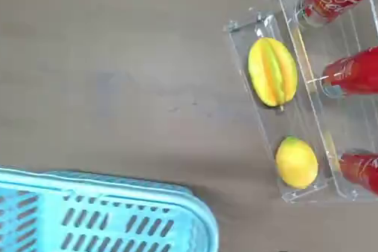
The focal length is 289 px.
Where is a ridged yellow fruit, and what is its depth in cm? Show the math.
Pixel: (271, 71)
Edges: (272, 38), (272, 106)
Span in pixels = 106 - 38 = 68 px
Physical span ≈ 10.1 cm
Distance from the camera = focal length · physical span / span in pixels = 289 · 10.1 / 68 = 42.9 cm
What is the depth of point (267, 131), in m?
0.503
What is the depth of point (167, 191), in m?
0.340
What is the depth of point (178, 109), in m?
0.487
